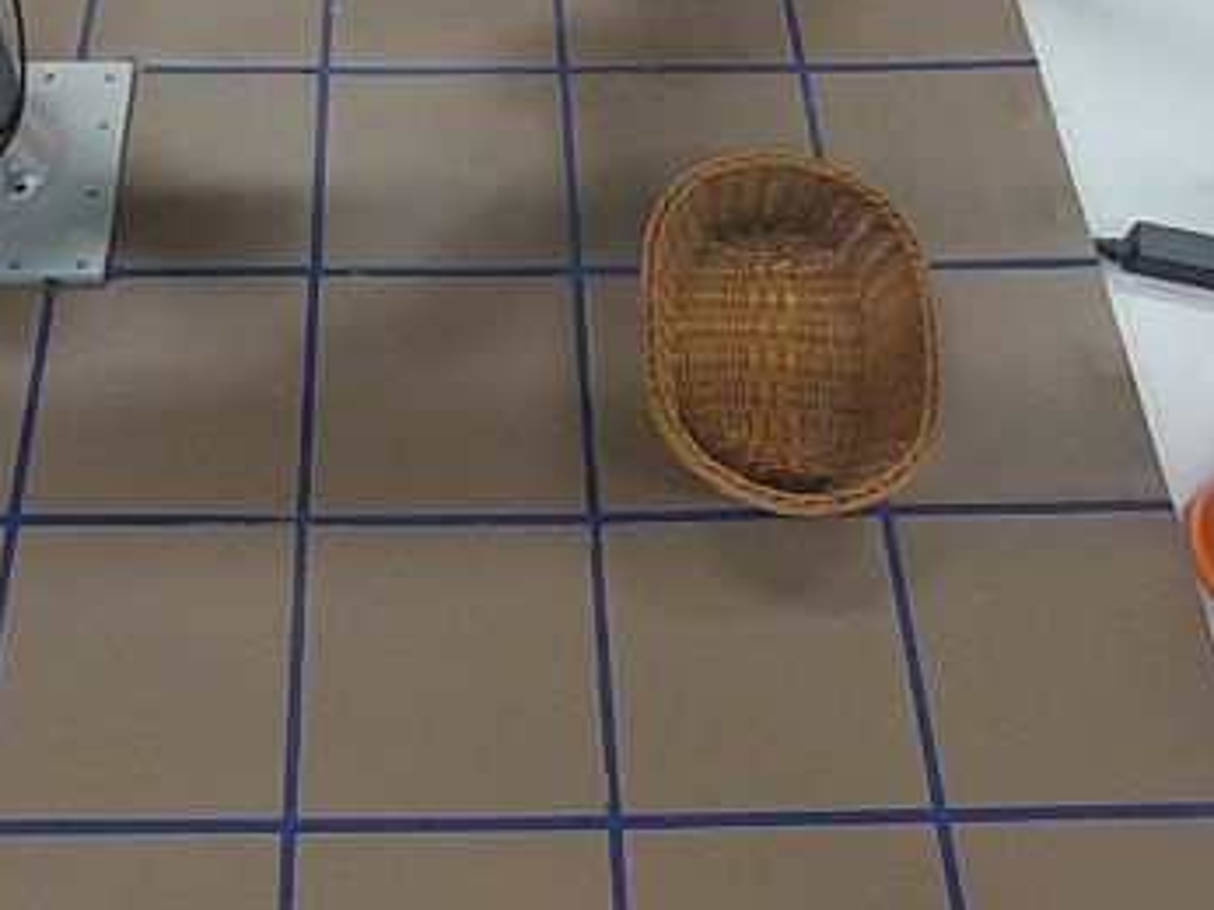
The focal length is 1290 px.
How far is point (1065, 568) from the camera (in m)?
1.03
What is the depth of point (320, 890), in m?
0.93
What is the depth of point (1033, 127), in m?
1.26
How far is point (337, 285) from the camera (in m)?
1.18
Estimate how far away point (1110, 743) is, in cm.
96.8
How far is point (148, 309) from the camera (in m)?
1.16
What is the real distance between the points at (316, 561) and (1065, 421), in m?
0.64
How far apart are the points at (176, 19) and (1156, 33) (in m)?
1.06
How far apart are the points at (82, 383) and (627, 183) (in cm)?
53.4
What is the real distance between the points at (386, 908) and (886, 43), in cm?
94.3
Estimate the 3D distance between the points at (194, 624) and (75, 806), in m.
0.16
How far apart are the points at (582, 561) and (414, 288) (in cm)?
29.4
